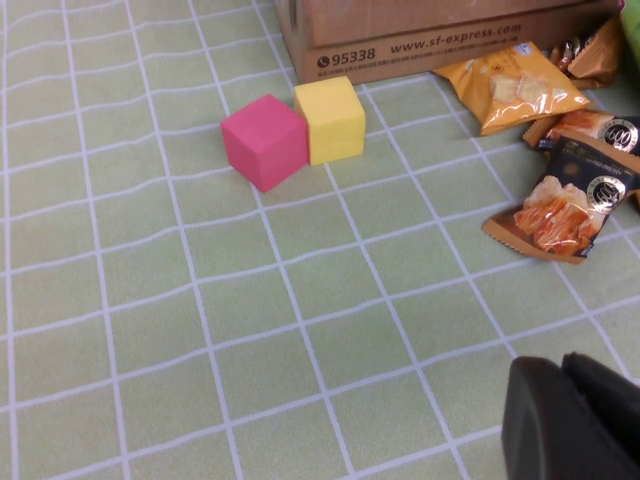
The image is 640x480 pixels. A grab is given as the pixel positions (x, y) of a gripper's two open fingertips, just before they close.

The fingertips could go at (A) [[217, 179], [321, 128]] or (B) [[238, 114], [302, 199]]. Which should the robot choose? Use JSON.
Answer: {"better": "B", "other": "finger_hits_object"}

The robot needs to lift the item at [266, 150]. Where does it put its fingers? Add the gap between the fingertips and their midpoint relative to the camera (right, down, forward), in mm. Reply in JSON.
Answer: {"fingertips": [[237, 179], [368, 138]], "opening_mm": 90, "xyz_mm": [-8, -58, 384]}

